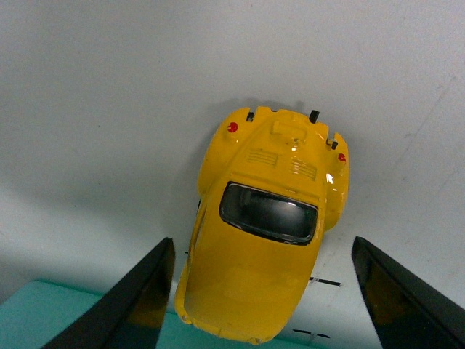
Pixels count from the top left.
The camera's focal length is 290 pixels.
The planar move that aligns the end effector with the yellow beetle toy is 0.0 inches right and 0.7 inches up.
